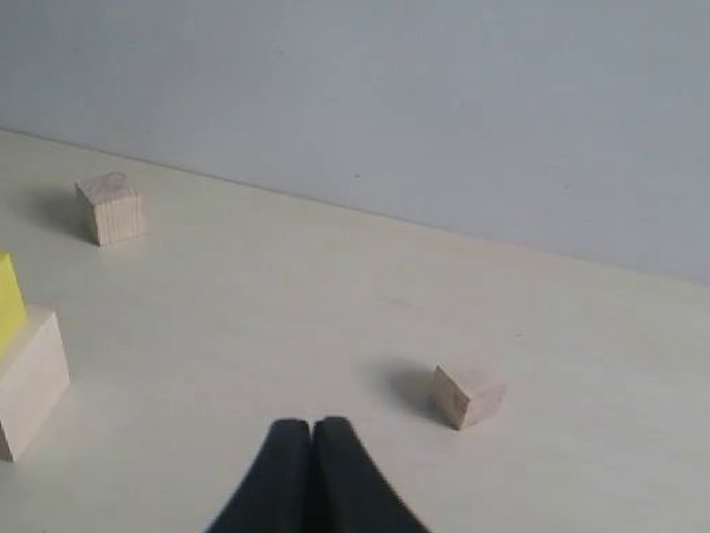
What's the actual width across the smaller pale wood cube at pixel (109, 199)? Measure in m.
0.060 m

